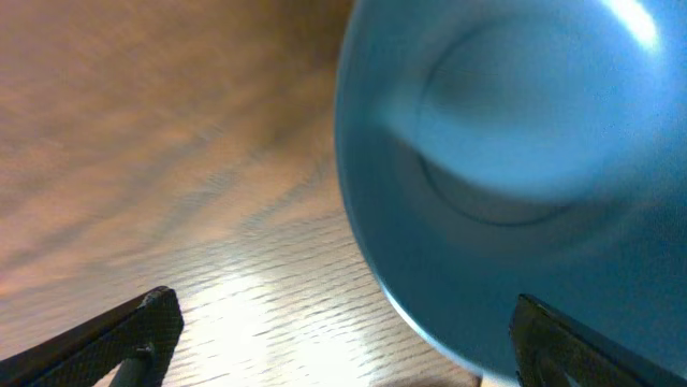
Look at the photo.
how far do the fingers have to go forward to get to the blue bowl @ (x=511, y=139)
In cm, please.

7.9 cm.

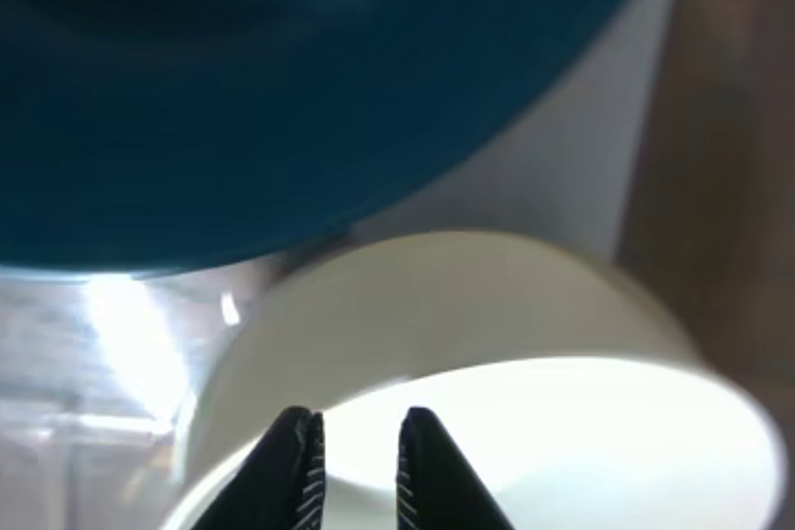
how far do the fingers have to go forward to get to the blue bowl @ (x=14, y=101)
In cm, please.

5.0 cm.

